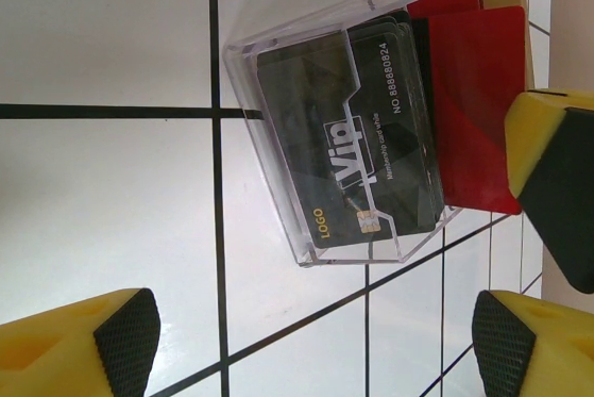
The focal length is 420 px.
With y measured upward from the image's bottom edge, which of the red card at pixel x=477, y=47 or the dark plastic card at pixel x=352, y=205 comes first when sorting by y descending?
Answer: the red card
Which side of the dark plastic card at pixel x=352, y=205, left or right in the image, would need padding to protect it from a sideways knock against the red card at pixel x=477, y=47?
Answer: right
If the red card at pixel x=477, y=47 drifted to the right in the image and the dark plastic card at pixel x=352, y=205 didn't move, would the two get closer horizontally?
Answer: no
